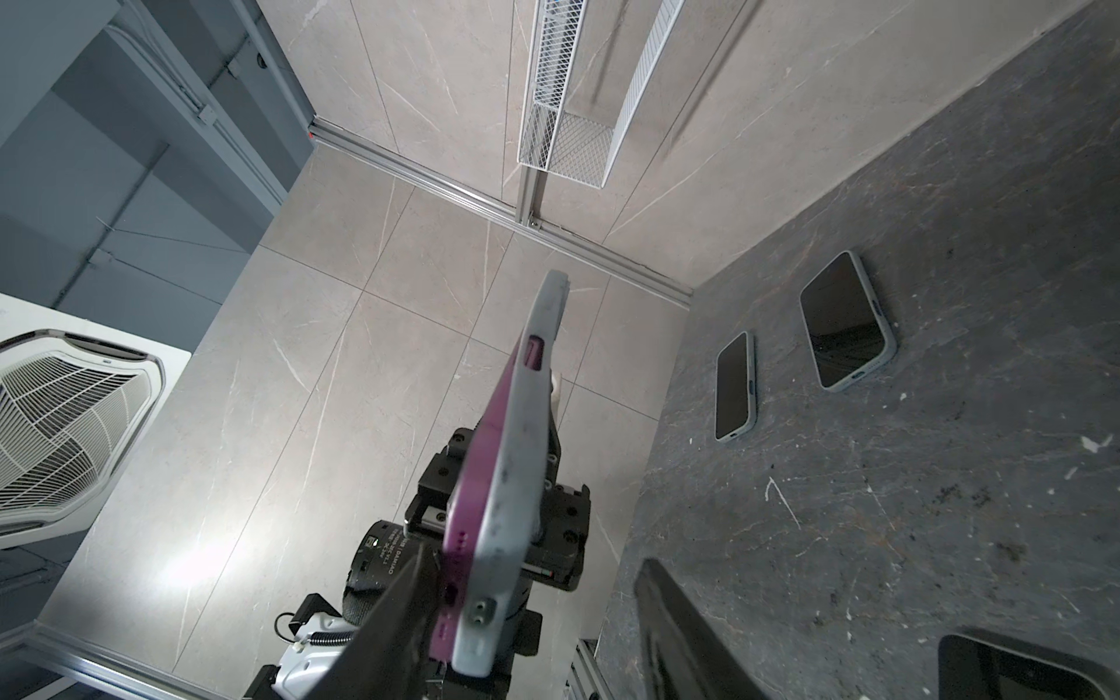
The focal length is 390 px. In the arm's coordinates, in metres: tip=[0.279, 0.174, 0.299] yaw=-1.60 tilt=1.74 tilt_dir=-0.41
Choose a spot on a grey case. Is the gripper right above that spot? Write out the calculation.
Grey case: at (515, 473)
Going straight down, the gripper lands: below the image
Error right in the image: about 0.024 m
Error up in the image: about -0.012 m (measured parallel to the ground, though from here the point appears above the landing spot)
Image right, in the arm's axes = (cos(yaw), sin(yaw)) = (cos(-1.60), sin(-1.60)) = (-0.029, -1.000)
Image up, in the arm's axes = (-sin(yaw), cos(yaw)) = (1.000, -0.029)
Move = error right * image right + error up * image up = 0.024 * (-0.029, -1.000) + (-0.012) * (1.000, -0.029) = (-0.013, -0.024) m
Goal = tip + move = (0.279, 0.174) + (-0.013, -0.024) = (0.266, 0.150) m
Length of the move = sqrt((-0.013)^2 + (-0.024)^2) = 0.027 m
Lined up (within 0.02 m)? 0.027 >= 0.02, so no
